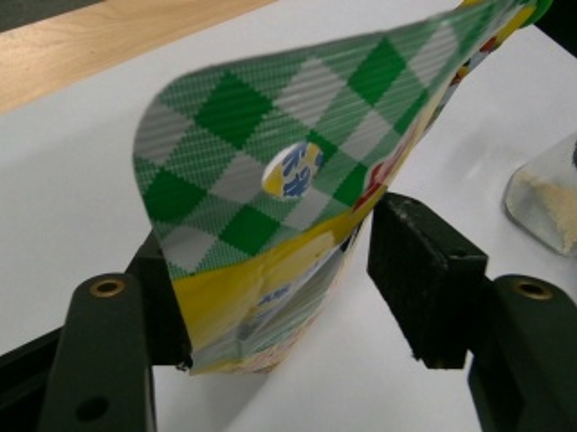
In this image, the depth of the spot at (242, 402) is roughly 204 millimetres.
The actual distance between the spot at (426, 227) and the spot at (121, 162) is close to 209 millimetres.
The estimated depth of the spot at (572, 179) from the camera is 298 millimetres.
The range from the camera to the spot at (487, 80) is 436 millimetres.
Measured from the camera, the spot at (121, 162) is 242 millimetres away.
